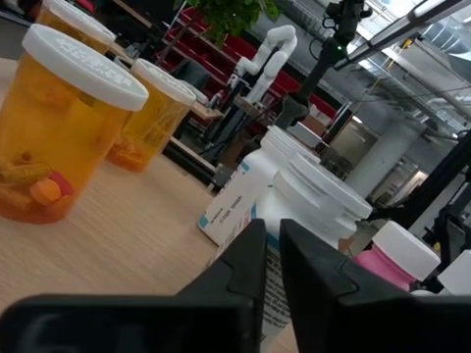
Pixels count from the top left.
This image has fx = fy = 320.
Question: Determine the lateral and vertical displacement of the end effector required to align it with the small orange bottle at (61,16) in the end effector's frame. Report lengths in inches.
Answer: 4.9 inches left, 3.3 inches up

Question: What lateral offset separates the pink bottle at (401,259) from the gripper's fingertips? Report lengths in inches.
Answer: 3.7 inches right

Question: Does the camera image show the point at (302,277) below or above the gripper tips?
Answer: below

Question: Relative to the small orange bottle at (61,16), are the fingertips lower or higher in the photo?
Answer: lower

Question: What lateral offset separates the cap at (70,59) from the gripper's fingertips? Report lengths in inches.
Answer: 2.7 inches left

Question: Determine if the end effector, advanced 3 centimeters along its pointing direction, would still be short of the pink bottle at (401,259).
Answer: yes

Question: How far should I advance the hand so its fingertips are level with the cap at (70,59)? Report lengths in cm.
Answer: 1.3 centimeters

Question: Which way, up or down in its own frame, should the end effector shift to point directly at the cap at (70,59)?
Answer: up

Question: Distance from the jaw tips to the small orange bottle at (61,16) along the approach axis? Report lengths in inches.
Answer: 4.8 inches

